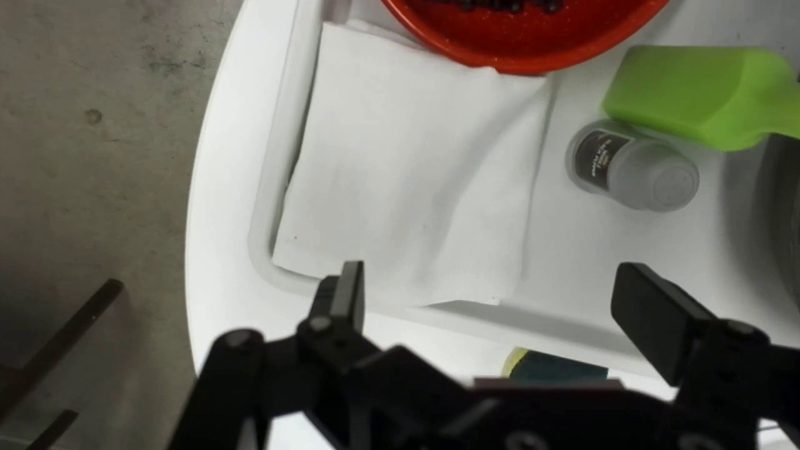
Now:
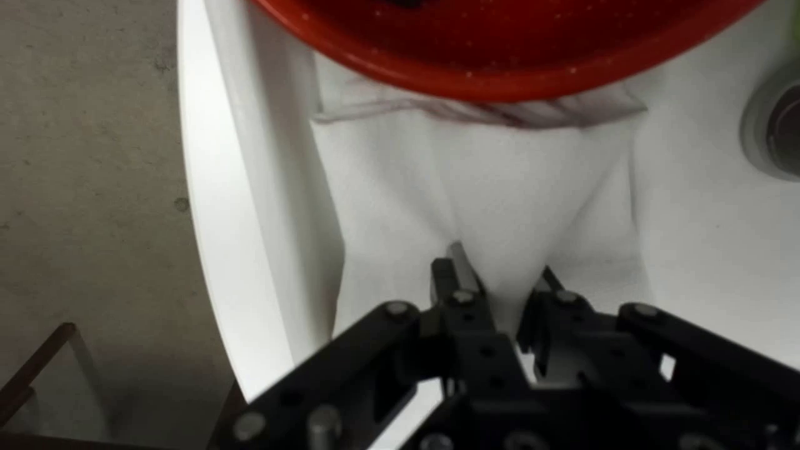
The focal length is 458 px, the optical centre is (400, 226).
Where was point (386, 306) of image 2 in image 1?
on the gripper
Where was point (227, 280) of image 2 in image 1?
[217, 146]
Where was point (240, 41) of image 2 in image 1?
out of view
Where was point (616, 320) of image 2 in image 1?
on the gripper
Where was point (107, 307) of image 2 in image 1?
out of view
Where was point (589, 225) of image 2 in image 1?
[480, 180]
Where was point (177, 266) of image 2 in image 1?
[60, 179]
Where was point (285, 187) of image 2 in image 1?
[305, 86]
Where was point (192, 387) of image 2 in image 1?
[20, 312]
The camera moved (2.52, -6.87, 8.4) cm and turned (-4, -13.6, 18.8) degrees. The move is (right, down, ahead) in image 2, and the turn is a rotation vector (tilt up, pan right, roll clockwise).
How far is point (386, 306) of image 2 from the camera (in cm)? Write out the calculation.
Match in image 1: it moves with the camera, so can't triangulate
Estimated depth ≈ 12.1 cm
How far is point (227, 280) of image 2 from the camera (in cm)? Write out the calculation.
Match in image 1: (217, 146)
Lens distortion: small
Corrected for the turn = (217, 146) rotated by (4, 13.6, -18.8) degrees = (312, 163)
Shift in y = 163 - 280 = -117 px
Pixels from centre = 163 - 226 = -63 px
Depth = (focal length · move down - pixels from centre · move ahead) / shift = (458 · (-6.87) - (-63) · 8.4) / (-117) = (-3146.46 - (-529.2)) / (-117) = -2617.26 / (-117) = 22.4 cm
